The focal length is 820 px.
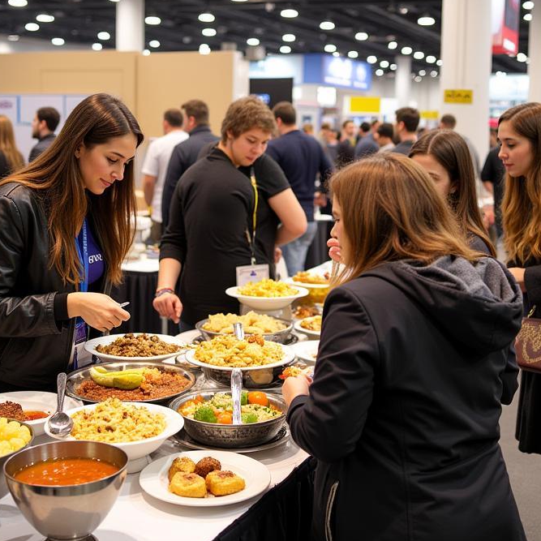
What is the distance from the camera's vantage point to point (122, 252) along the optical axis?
93.2 inches

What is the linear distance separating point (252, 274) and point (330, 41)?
20.6 meters

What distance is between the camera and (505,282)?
64.8 inches

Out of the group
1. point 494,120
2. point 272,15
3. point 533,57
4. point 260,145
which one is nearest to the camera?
point 260,145

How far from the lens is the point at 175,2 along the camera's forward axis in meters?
16.6

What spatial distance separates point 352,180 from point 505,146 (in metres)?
1.25

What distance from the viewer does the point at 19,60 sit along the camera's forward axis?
8.99 m

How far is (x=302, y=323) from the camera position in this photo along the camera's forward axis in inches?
122

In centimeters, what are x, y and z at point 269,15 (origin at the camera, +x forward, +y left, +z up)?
(1810, 2, 574)

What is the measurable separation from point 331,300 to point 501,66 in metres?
27.6

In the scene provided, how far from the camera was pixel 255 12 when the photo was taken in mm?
17937

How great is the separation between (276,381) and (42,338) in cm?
72

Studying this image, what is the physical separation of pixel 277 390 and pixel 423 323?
96 cm

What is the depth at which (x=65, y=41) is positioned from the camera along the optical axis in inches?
948

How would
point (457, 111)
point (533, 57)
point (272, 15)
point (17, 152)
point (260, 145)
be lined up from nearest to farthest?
point (260, 145), point (17, 152), point (457, 111), point (533, 57), point (272, 15)

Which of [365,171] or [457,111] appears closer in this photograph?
[365,171]

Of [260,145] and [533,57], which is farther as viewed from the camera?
[533,57]

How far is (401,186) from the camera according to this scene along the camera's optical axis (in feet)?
5.01

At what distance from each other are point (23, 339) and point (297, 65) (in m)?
22.4

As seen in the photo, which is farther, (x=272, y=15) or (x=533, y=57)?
(x=272, y=15)

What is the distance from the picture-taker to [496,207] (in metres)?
6.10

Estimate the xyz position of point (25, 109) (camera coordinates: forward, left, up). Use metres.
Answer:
(8.55, 2.60, 1.71)

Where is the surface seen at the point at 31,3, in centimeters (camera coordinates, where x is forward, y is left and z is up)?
(1660, 498, 555)
